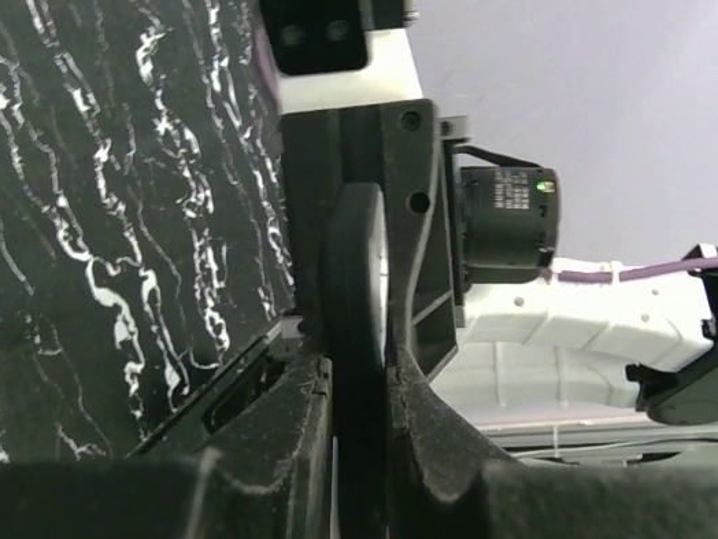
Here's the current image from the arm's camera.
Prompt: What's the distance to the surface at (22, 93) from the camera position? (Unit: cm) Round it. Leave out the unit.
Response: 38

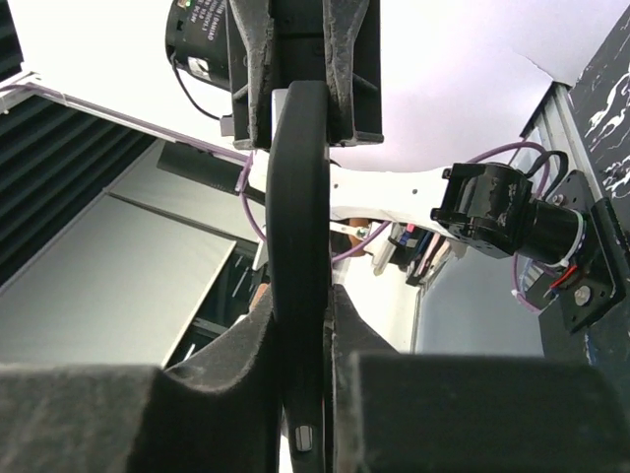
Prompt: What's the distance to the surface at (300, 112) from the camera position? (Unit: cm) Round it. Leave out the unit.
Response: 10

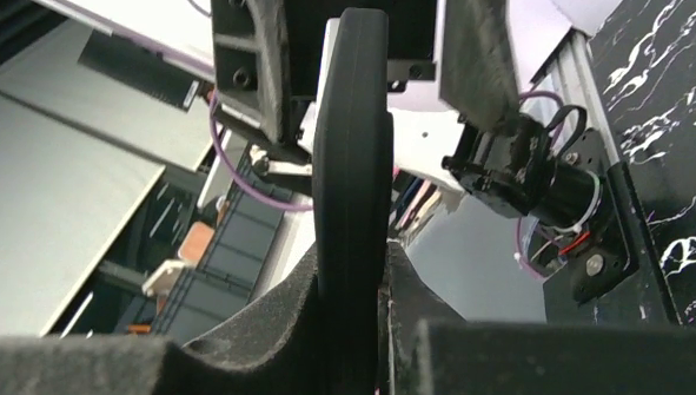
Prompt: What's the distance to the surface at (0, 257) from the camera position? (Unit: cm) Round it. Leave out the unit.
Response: 260

